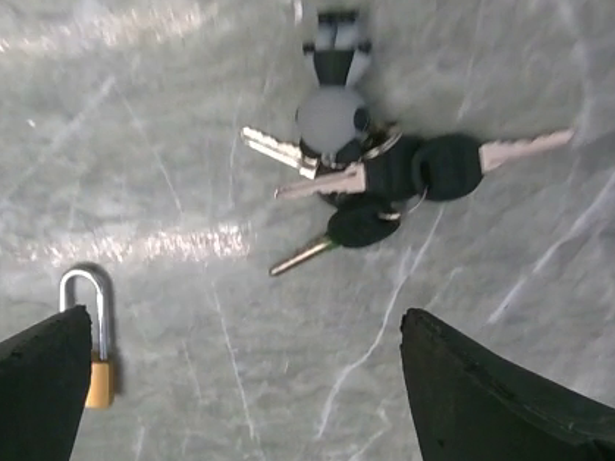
Relative to the padlock, is a rightward gripper move in the camera view a move toward or away from it? Answer: away from
Measured horizontally, which is nearer the right border of the photo: the padlock or the key at (286, 153)? Answer: the key
If a scanner read this picture from top to bottom, which of the key at (286, 153) or the padlock would get scanned first? Answer: the key
